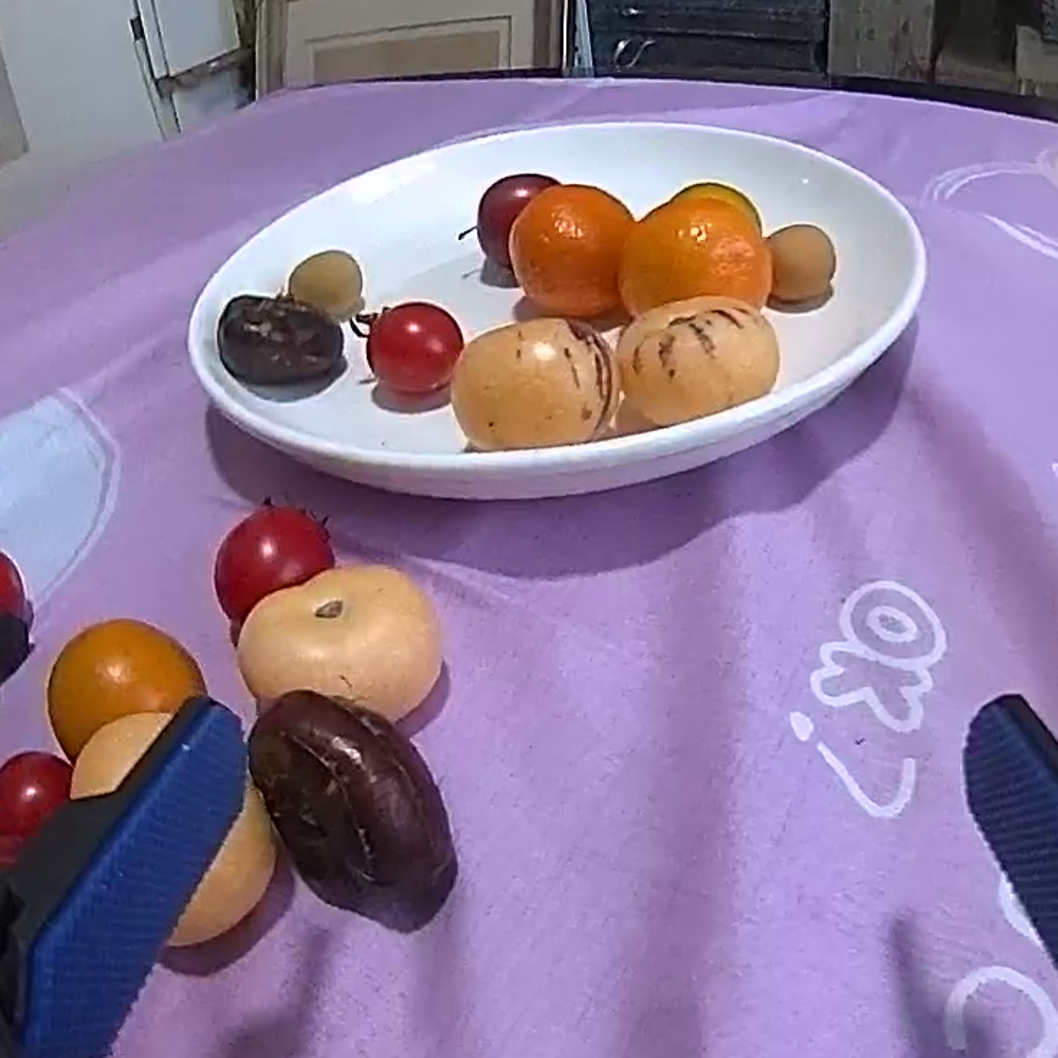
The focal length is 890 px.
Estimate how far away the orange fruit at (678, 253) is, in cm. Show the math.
Actual span: about 4.5 cm
Opposite edges: (621, 257), (767, 247)
Span in pixels = sqrt((767 - 621)^2 + (257 - 247)^2) = 146 px
Depth = focal length * actual span / span in pixels = 890 * 4.5 / 146 = 27.4 cm
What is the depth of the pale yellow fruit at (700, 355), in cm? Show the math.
Actual span: about 4.2 cm
Opposite edges: (621, 378), (775, 335)
Span in pixels = sqrt((775 - 621)^2 + (378 - 335)^2) = 160 px
Depth = focal length * actual span / span in pixels = 890 * 4.2 / 160 = 23.4 cm
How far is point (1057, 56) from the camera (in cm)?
103.7
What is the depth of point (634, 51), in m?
1.340
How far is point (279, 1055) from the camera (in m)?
0.129
